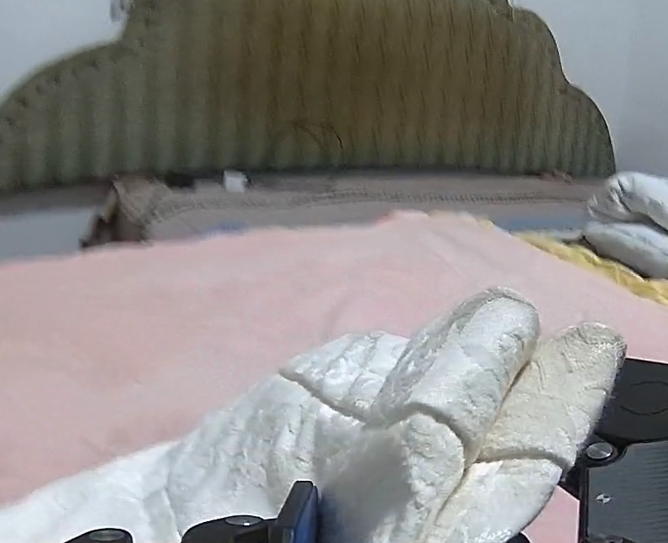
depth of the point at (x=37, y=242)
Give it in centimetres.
139.4 cm
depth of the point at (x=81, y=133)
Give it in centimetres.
135.5 cm
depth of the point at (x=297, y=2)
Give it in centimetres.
152.1 cm
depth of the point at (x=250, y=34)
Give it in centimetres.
148.5 cm
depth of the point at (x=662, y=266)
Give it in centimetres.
88.0 cm
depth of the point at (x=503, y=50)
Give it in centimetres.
188.5 cm
